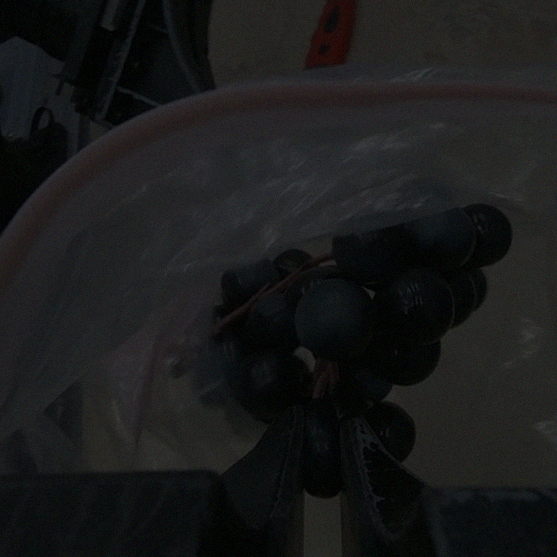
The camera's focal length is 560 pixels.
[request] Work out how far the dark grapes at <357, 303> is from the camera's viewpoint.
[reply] Approx. 142mm
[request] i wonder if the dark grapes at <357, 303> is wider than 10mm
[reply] Yes
